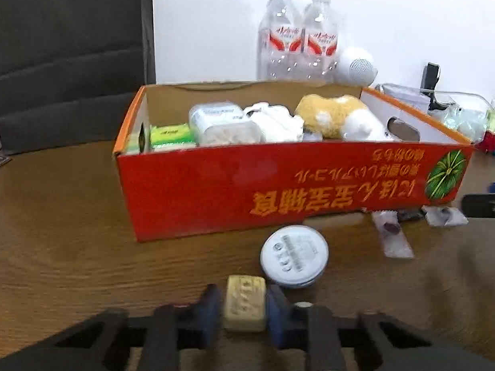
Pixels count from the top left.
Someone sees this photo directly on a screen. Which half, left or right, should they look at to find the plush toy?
right
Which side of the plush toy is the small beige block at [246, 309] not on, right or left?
right
